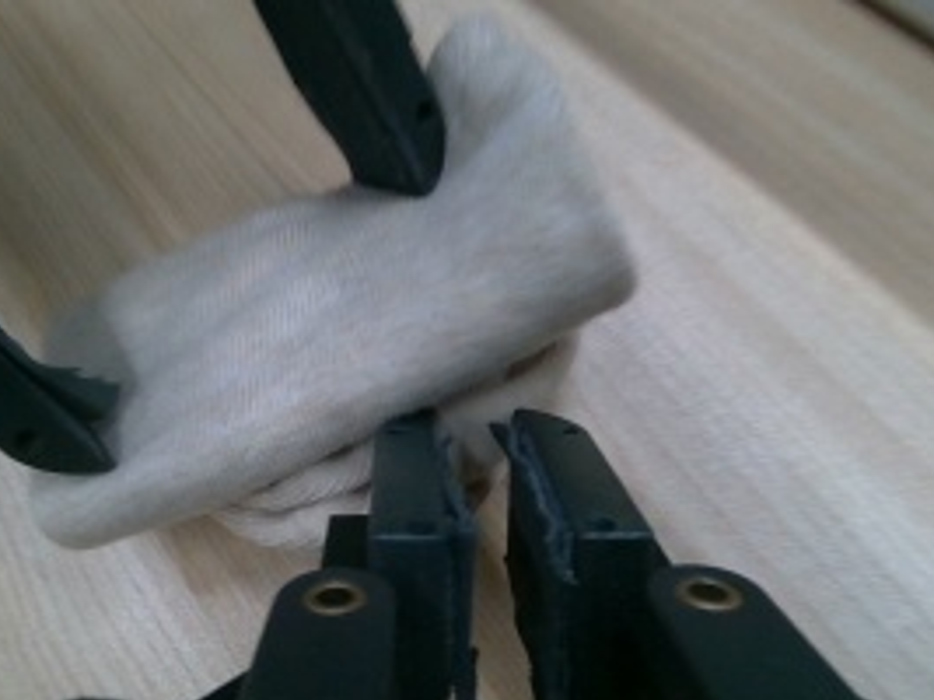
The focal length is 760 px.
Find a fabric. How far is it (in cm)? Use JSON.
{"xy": [376, 306], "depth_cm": 10.0}
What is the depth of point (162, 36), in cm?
16.8
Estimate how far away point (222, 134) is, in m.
0.156
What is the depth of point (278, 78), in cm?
16.0
